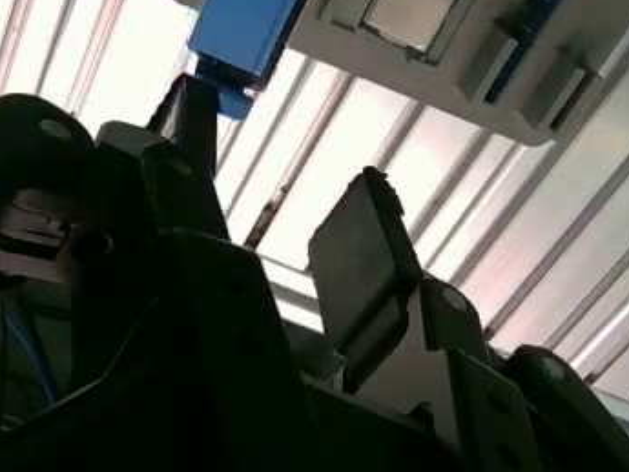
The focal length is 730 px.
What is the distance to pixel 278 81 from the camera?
0.36 m

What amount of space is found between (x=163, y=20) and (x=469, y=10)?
143 millimetres

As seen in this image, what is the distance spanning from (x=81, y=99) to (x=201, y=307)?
1.004ft

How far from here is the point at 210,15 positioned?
184mm

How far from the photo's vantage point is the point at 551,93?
350 millimetres

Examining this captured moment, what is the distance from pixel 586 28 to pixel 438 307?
0.27 meters

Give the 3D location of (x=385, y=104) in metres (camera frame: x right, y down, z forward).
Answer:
(0.036, -0.067, 0.373)

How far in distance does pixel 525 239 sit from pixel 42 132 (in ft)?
1.18

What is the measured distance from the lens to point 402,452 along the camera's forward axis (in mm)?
93

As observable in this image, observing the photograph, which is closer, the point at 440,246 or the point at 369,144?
the point at 369,144

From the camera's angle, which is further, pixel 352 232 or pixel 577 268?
pixel 577 268

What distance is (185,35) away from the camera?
346 millimetres

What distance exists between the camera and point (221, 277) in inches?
3.64

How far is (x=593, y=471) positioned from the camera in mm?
111

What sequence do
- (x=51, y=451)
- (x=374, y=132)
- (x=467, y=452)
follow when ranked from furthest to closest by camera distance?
1. (x=374, y=132)
2. (x=467, y=452)
3. (x=51, y=451)

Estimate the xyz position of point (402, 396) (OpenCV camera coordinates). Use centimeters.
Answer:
(1.3, 2.4, 11.3)

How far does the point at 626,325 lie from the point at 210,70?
0.36 m

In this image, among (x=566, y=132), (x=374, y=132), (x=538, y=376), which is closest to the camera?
(x=538, y=376)

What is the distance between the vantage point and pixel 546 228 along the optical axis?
16.64 inches

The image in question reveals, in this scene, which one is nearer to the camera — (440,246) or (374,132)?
(374,132)

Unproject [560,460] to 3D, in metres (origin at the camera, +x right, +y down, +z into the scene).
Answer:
(0.036, 0.033, 0.113)

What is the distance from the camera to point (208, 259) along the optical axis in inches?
3.71
